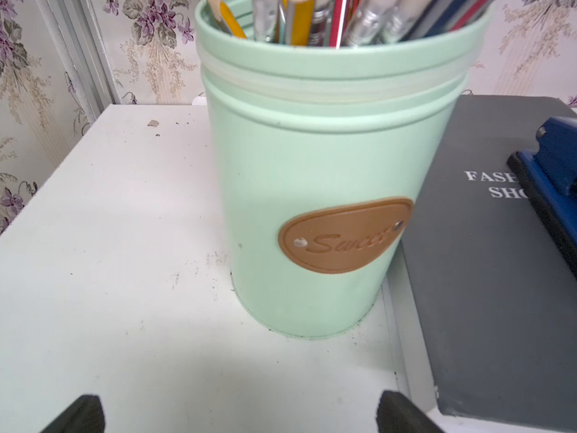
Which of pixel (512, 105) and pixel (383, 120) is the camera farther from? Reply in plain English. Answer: Pixel (512, 105) is further.
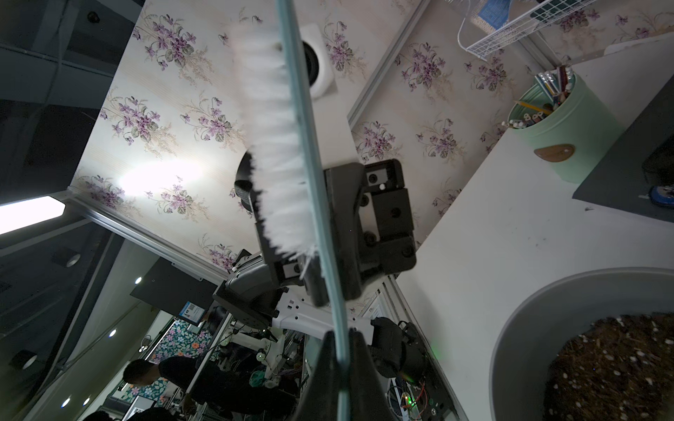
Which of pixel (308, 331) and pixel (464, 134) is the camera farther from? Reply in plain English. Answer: Pixel (464, 134) is further.
